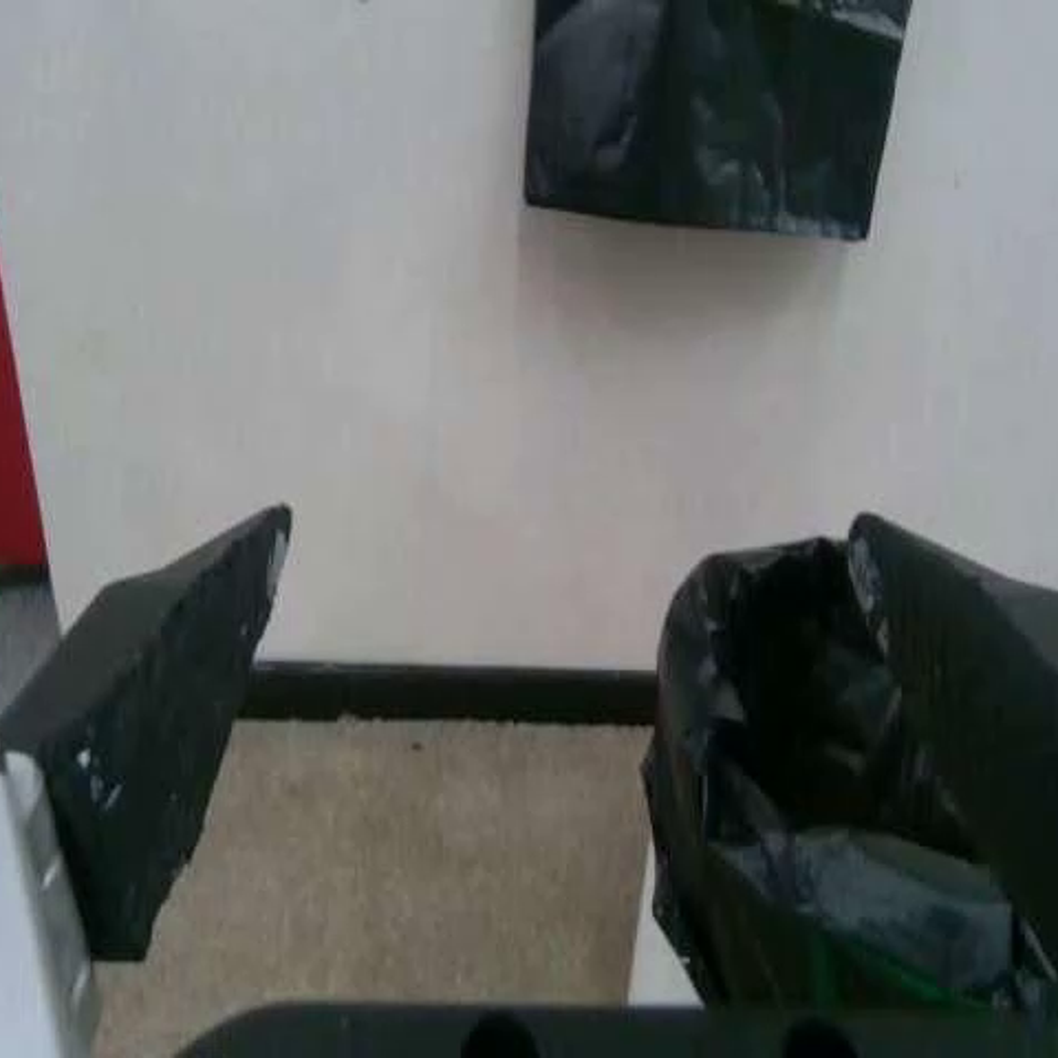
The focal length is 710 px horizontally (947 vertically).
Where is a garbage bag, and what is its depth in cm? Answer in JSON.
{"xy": [677, 111], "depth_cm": 48.2}
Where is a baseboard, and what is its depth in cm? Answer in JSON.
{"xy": [285, 688], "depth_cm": 71.0}
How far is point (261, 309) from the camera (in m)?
0.578
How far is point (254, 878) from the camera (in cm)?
59.5
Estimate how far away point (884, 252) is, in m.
0.613
